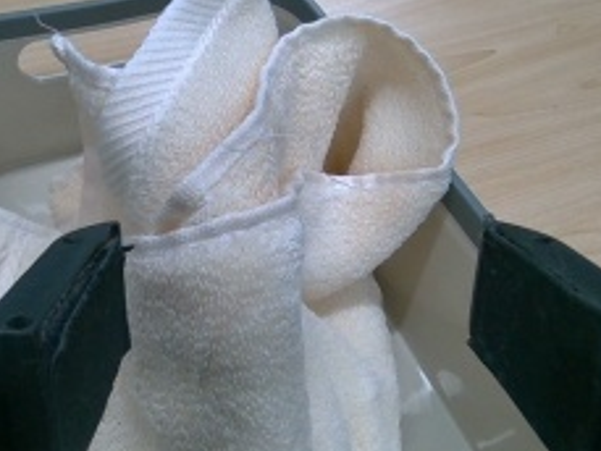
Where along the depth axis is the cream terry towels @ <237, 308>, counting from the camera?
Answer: 13.4 centimeters
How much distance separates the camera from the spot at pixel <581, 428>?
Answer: 7.7 centimeters
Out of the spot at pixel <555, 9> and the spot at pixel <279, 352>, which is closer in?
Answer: the spot at pixel <279, 352>
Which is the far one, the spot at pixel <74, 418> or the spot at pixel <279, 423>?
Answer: the spot at pixel <279, 423>
